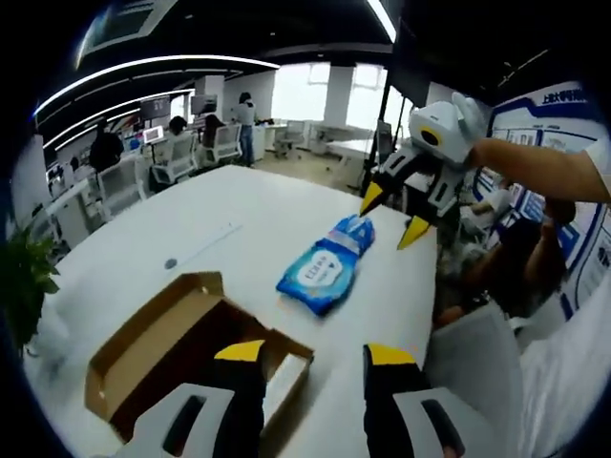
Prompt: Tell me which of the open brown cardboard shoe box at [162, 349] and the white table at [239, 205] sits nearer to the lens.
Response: The open brown cardboard shoe box.

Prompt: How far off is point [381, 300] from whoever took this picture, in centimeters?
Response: 41.3cm.

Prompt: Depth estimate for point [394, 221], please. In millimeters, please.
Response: 702mm.

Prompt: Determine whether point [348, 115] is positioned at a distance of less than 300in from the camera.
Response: Yes.

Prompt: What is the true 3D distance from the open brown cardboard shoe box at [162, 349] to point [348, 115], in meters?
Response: 4.951m.

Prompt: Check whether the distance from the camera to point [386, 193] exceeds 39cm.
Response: No.

